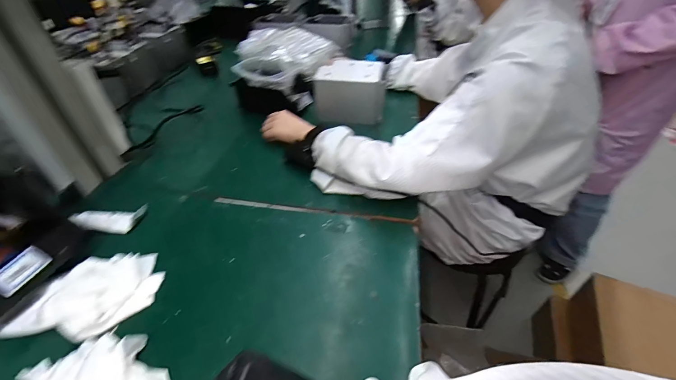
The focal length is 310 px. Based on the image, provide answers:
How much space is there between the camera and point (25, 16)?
43.1 cm

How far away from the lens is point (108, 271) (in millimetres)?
425

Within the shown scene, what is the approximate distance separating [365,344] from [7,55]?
603 mm

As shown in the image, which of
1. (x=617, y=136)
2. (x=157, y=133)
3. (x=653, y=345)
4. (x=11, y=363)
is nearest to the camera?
(x=11, y=363)

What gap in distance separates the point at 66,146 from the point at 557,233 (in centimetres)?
146.0

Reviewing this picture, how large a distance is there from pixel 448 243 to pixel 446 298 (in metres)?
0.48

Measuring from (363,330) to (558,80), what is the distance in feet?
1.47

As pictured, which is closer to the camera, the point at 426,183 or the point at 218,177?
the point at 426,183

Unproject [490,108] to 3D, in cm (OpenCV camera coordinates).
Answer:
(22.8, -12.2, 46.6)

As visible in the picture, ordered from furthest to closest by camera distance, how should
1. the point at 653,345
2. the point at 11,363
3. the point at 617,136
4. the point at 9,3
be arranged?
the point at 617,136, the point at 653,345, the point at 9,3, the point at 11,363

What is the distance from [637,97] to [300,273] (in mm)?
983

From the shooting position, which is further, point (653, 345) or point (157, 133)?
point (653, 345)

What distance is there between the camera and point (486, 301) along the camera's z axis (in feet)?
3.69

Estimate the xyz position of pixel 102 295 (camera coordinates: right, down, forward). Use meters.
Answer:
(-0.297, 0.133, 0.394)

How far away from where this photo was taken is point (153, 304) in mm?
413

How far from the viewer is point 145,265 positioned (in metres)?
0.45

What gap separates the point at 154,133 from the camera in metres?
0.68

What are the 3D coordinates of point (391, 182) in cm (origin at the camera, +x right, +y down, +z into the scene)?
(8.3, -1.2, 48.5)

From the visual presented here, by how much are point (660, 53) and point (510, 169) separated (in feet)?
1.70

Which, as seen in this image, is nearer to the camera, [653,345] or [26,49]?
[26,49]

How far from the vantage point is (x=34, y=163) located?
18.80 inches

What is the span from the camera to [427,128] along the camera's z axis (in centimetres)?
50.3

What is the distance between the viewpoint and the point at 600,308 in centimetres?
85.5
